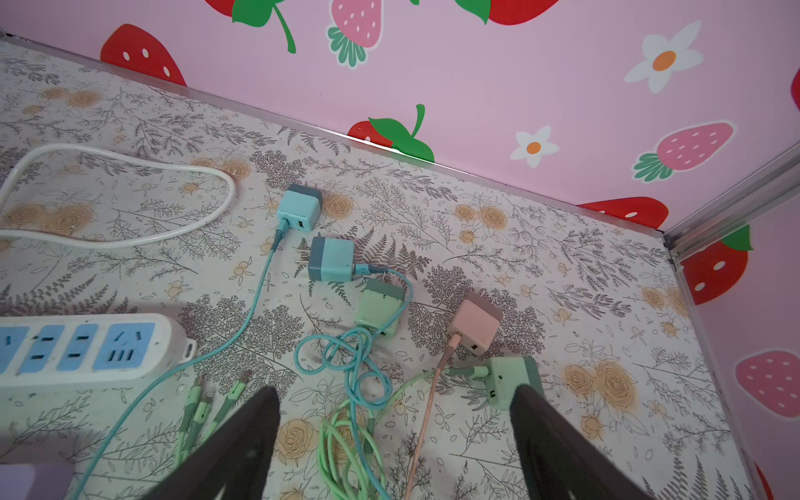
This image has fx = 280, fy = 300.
Query: If the upright teal charger at (298, 209) and the pink charger at (474, 322) traded places, would the upright teal charger at (298, 209) end up to the right or left of the pink charger at (474, 322)?
a. right
b. left
Result: a.
Query: From the camera's view, would pushing the upright teal charger at (298, 209) on its left side make it slide toward the pink charger at (474, 322)?
a. no
b. yes
Result: b.
Query: Turn the image a quarter turn anticlockwise: which of the green charger at (380, 307) or the upright teal charger at (298, 209) is then nearer the right-hand edge?
a. the green charger
b. the upright teal charger
Result: a.
